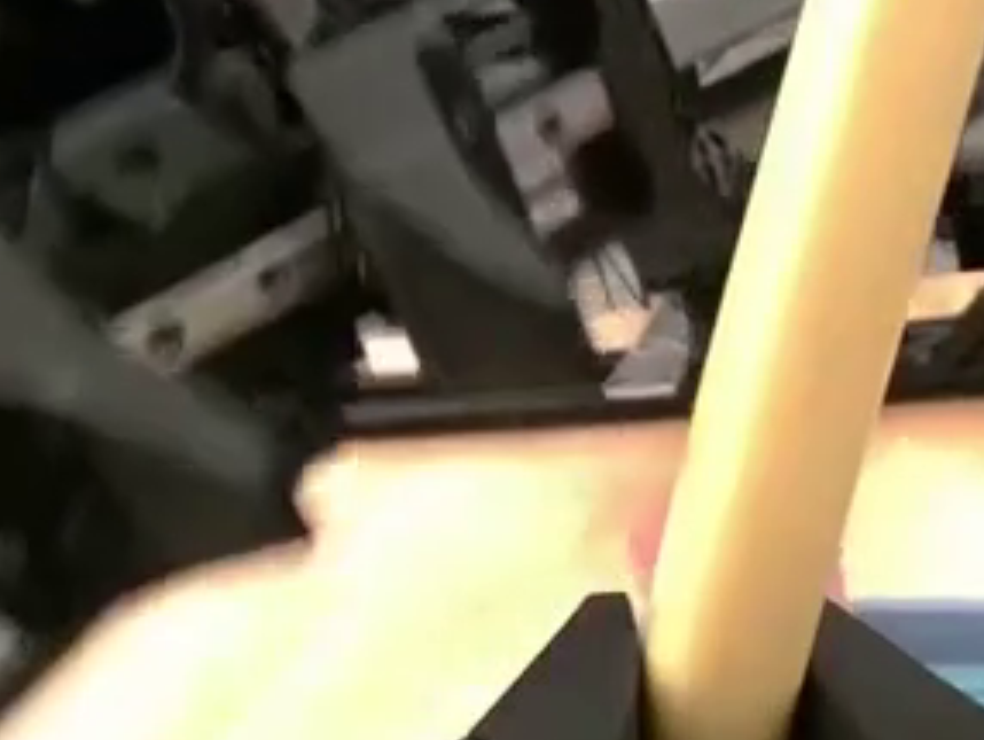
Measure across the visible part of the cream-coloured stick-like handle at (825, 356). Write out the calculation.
Physical span ≈ 1.3 cm
Edges: (718, 329), (884, 371)
Span in pixels = √((884 - 718)² + (371 - 329)²) = 171 px
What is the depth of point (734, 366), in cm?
8.3
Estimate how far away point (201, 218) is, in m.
0.187
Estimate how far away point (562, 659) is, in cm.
9.0
